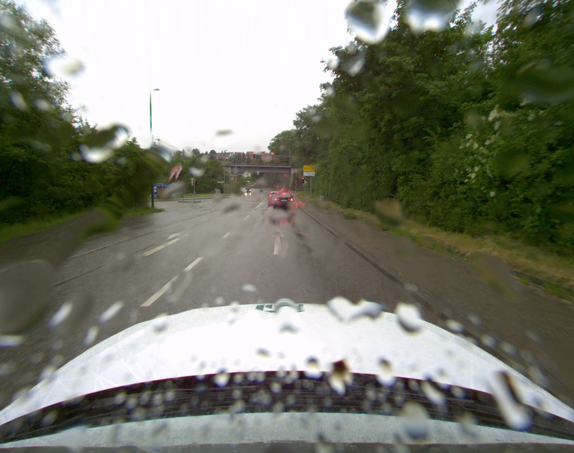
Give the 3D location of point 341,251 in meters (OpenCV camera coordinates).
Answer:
(1.35, 0.60, 7.57)

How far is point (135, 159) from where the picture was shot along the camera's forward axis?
1958 centimetres

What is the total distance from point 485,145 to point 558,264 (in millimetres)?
3532

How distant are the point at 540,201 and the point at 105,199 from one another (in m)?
20.7

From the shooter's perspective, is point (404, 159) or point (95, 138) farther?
point (95, 138)

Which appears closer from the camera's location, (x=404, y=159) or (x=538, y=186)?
(x=538, y=186)

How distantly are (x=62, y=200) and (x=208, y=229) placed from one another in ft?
29.9

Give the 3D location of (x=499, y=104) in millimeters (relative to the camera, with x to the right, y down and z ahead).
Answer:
(5735, -3285, 7866)

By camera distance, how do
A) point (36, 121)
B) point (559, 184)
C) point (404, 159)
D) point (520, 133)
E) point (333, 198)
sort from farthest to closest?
point (333, 198), point (36, 121), point (404, 159), point (520, 133), point (559, 184)

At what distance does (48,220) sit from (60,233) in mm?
3132

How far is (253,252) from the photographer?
7.44 meters

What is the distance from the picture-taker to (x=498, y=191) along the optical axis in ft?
23.5

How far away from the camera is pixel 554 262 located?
5.52 meters

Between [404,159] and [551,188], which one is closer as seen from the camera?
[551,188]

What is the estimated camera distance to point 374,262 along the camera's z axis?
20.5ft

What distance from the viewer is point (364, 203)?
17.2m

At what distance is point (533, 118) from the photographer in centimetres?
656

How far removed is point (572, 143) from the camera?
5.52 m

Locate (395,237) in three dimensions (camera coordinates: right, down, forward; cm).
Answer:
(355, 33, 992)

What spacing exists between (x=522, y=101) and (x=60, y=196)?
1771 centimetres

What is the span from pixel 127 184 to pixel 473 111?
21413 mm

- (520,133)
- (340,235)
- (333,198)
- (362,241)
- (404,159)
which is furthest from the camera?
(333,198)

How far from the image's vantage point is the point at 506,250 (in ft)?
21.4
